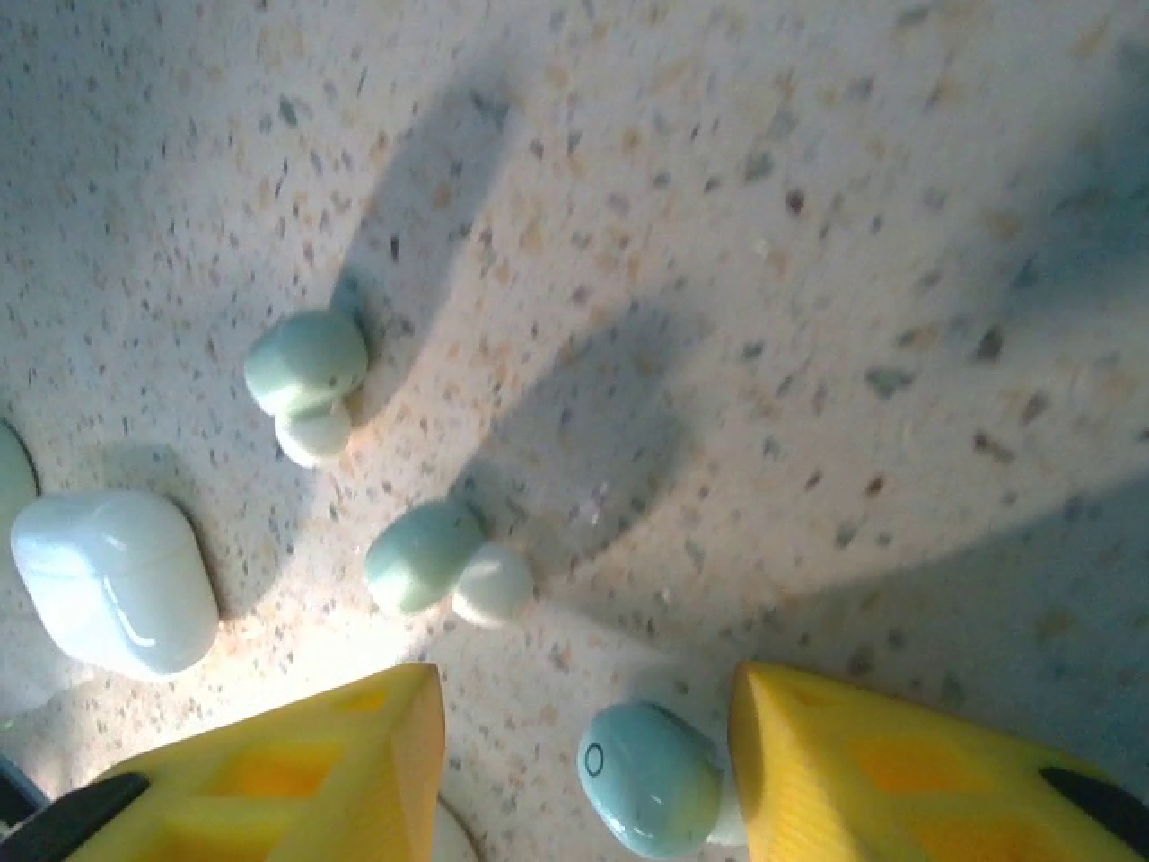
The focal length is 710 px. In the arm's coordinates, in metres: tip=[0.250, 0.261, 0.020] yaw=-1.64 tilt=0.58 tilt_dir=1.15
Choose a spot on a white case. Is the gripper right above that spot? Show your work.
White case: pixel (112, 579)
Spot straight below the gripper: (628, 657)
Offset right in the image ≈ -0.113 m
Offset up in the image ≈ -0.008 m (as if seen from straight overhead; perspective puts the point's pixel above the landing spot)
Image right, in the arm's axes = (cos(yaw), sin(yaw)) = (cos(-1.64), sin(-1.64)) = (-0.069, -0.998)
Image up, in the arm's axes = (-sin(yaw), cos(yaw)) = (0.998, -0.069)
Move = offset right * image right + offset up * image up = -0.113 * (-0.069, -0.998) + (-0.008) * (0.998, -0.069) = (0.000, 0.113) m
New position = tip + move = (0.250, 0.261) + (0.000, 0.113) = (0.250, 0.374) m
Length of the move = sqrt(0.000^2 + 0.113^2) = 0.113 m
Lined up (within 0.02 m)? 0.113 >= 0.02, so no
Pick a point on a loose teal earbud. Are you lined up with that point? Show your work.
Loose teal earbud: pixel (650, 776)
Spot straight below the gripper: (628, 657)
Offset right in the image ≈ 0.009 m
Offset up in the image ≈ -0.008 m
Image right, in the arm's axes = (cos(yaw), sin(yaw)) = (cos(-1.64), sin(-1.64)) = (-0.069, -0.998)
Image up, in the arm's axes = (-sin(yaw), cos(yaw)) = (0.998, -0.069)
Move = offset right * image right + offset up * image up = 0.009 * (-0.069, -0.998) + (-0.008) * (0.998, -0.069) = (-0.009, -0.008) m
New position = tip + move = (0.250, 0.261) + (-0.009, -0.008) = (0.241, 0.253) m
Length of the move = sqrt((-0.009)^2 + (-0.008)^2) = 0.012 m
Lined up (within 0.02 m)? 0.012 < 0.02, so yes
